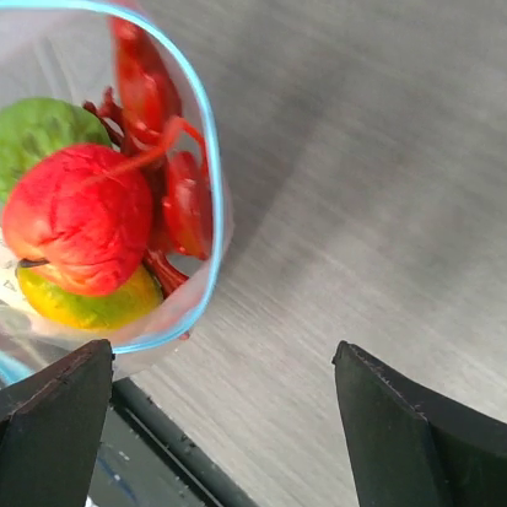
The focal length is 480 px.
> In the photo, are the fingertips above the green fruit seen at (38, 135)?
No
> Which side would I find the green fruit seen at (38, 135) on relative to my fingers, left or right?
Left
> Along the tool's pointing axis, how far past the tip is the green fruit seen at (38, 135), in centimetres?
12.6 cm
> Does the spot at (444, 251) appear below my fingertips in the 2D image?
No
